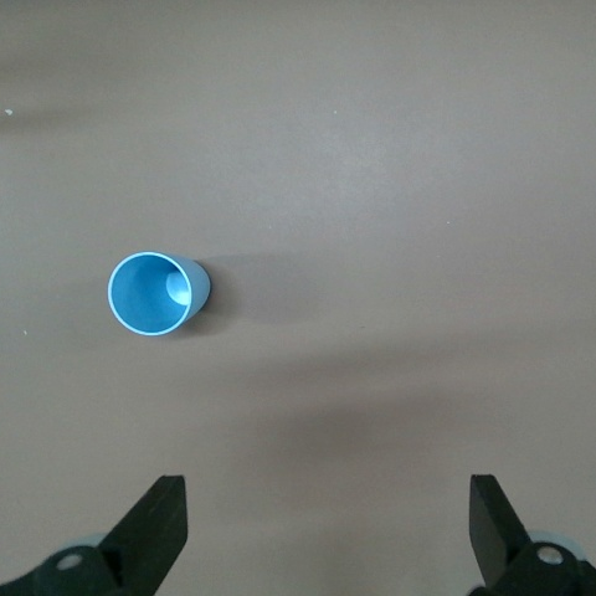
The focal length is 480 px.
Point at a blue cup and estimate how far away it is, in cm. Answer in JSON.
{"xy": [159, 291], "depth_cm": 54.4}
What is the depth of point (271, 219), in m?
0.551
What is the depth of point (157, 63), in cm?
52.3
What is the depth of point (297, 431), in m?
0.588
